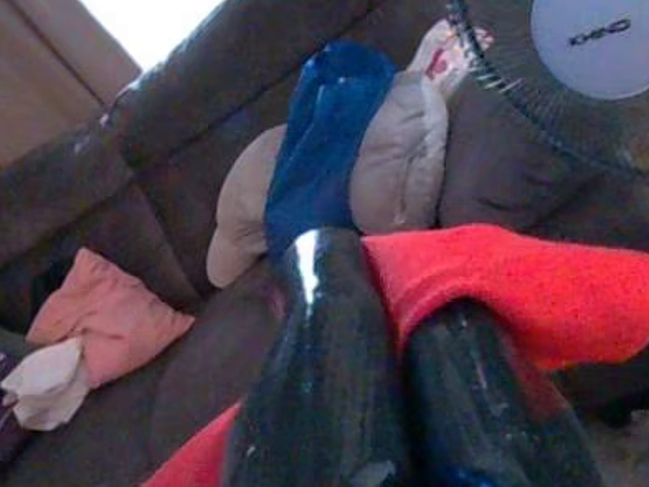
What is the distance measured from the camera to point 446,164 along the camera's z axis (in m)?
0.94

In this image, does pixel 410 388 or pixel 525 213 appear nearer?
pixel 410 388

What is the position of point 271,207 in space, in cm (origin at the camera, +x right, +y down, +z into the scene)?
(-8.3, -5.7, 105.0)

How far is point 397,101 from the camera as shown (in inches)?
38.65

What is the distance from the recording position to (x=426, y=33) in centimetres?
123.5

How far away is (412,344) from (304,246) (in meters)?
0.02

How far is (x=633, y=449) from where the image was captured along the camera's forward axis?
0.98 meters

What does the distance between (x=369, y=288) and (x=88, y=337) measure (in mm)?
1362

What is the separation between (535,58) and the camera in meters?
0.55

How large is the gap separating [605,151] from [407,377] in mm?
549

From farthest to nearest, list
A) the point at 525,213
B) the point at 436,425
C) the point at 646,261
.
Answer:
the point at 525,213 > the point at 646,261 > the point at 436,425

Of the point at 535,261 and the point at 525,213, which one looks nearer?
the point at 535,261

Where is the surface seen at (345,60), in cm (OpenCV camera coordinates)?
(3.3, -28.2, 103.4)

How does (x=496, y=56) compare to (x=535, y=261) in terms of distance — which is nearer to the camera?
(x=535, y=261)

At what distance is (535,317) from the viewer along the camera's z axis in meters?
0.07

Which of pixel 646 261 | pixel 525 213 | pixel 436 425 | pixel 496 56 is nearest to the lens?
pixel 436 425

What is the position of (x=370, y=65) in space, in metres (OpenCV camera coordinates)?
(0.070, -0.272, 1.022)

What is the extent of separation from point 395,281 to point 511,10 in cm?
52.3

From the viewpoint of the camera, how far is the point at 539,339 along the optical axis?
2.95 inches

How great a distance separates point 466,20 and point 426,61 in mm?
657

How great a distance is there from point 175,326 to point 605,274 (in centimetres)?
134.9

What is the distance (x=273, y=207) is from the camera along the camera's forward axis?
3.433 feet

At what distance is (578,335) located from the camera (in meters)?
0.08
